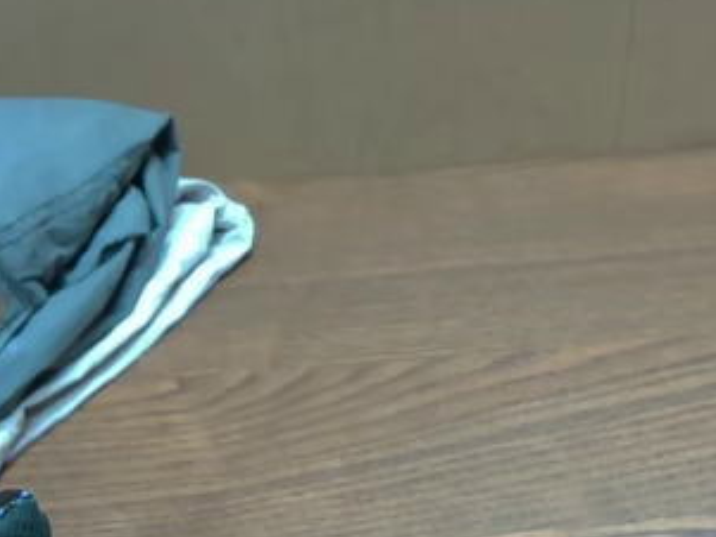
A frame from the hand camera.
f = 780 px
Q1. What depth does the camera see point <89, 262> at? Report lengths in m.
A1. Somewhere near 0.399m.

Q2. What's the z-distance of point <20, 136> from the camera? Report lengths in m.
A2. The camera is 0.440m from point <20, 136>.

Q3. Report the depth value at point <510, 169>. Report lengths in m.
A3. Approximately 0.606m.

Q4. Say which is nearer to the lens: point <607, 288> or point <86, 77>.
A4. The closer one is point <607, 288>.

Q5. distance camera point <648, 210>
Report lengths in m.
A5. Roughly 0.532m from the viewpoint.

